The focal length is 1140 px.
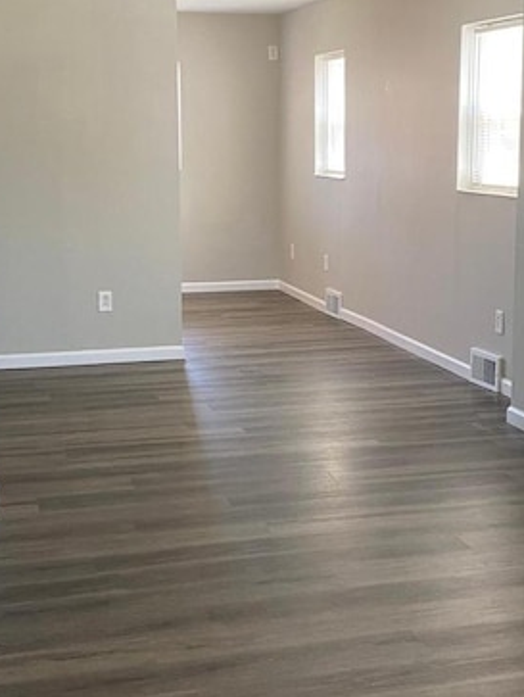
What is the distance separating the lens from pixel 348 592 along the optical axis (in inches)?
147

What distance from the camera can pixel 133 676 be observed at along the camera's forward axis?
3178 millimetres

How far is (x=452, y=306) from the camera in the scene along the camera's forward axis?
7.00 m

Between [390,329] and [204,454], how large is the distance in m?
2.97

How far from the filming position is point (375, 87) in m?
8.00

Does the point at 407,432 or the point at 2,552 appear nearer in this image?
the point at 2,552

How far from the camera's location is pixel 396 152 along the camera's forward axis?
25.2 ft

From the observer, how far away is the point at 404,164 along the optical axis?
24.8 ft

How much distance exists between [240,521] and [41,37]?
3858 mm

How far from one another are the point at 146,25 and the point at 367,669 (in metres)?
5.01

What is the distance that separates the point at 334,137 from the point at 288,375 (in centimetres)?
288

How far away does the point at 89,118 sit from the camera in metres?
7.16

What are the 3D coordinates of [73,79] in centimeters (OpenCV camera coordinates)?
(-117, -168, 710)

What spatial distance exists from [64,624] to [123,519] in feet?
3.19

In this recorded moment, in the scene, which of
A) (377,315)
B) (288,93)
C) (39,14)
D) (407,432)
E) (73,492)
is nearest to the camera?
(73,492)

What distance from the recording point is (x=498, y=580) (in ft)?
12.6

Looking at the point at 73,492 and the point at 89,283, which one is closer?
the point at 73,492

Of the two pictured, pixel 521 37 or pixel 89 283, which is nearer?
pixel 521 37

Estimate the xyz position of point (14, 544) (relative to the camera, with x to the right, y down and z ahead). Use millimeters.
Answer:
(-905, 715, 4204)

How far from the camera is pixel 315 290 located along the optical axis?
9649mm

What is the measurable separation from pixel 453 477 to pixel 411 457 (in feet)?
1.13

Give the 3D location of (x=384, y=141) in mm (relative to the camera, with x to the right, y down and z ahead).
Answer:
(855, -1442, 7876)

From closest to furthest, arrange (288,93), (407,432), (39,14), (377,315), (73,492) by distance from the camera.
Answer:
(73,492) → (407,432) → (39,14) → (377,315) → (288,93)
